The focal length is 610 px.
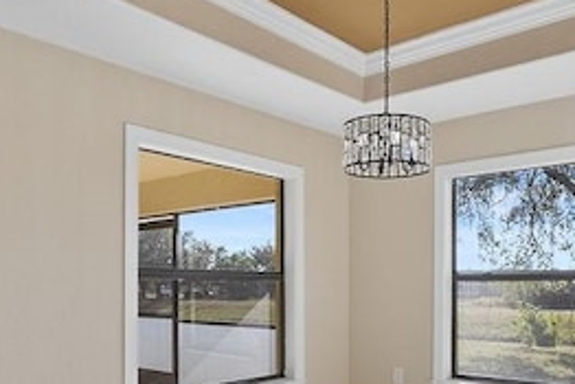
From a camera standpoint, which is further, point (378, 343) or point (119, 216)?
point (378, 343)

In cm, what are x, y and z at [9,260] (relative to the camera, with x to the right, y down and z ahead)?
(-137, 36, 322)

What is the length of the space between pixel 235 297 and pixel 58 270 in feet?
4.99

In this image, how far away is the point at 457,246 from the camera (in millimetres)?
4583

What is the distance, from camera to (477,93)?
13.2 feet

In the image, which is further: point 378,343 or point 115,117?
point 378,343

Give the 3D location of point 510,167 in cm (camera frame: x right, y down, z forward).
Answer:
(158, -16, 422)

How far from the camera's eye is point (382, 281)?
192 inches

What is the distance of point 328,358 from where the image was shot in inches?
191

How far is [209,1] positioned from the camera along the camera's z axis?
137 inches

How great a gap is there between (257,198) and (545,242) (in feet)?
7.16

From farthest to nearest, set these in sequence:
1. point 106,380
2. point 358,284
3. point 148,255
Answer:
point 358,284
point 148,255
point 106,380

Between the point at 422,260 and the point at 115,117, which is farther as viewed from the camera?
the point at 422,260

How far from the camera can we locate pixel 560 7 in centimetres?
338

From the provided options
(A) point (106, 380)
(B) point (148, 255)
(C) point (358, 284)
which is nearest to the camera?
(A) point (106, 380)

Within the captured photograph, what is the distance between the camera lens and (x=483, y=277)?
14.3 feet

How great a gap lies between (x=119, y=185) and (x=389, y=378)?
8.34 feet

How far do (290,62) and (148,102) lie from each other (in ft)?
2.93

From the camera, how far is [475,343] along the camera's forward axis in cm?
438

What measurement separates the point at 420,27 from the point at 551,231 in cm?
164

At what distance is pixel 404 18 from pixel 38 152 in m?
2.17

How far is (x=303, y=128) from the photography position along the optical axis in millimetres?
4927

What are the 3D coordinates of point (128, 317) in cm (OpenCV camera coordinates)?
(-91, 75, 363)
